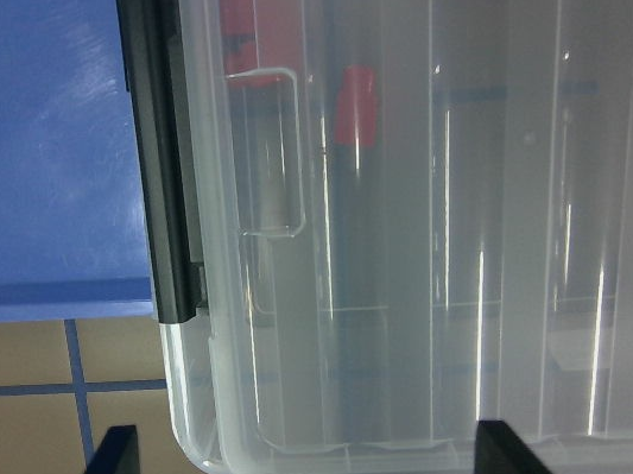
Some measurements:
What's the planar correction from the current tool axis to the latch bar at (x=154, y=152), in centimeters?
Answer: left: 6.6 cm, up: 8.6 cm
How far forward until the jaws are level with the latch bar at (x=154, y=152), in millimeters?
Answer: 123 mm
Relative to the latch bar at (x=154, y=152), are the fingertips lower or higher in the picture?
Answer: lower
